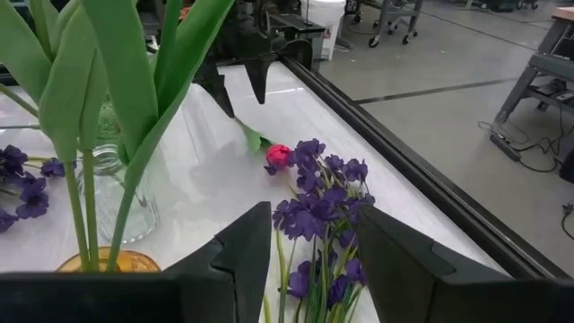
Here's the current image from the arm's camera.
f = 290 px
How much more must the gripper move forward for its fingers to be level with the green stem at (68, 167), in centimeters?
4.4

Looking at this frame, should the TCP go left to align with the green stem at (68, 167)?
Yes

